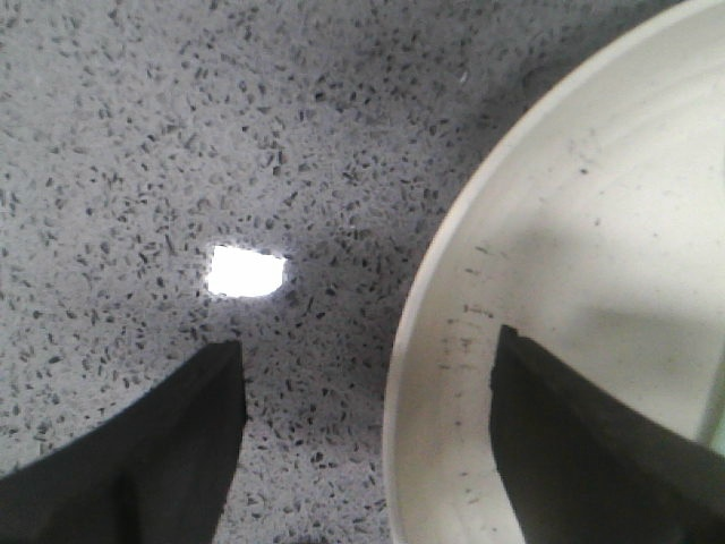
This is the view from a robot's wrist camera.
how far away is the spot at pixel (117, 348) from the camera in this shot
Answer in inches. 6.0
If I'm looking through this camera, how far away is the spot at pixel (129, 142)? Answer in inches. 5.8
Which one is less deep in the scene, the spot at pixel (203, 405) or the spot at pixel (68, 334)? spot at pixel (203, 405)
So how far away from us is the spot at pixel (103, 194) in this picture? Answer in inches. 5.9
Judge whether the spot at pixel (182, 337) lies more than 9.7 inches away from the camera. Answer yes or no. no
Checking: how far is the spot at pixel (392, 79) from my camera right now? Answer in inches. 5.5
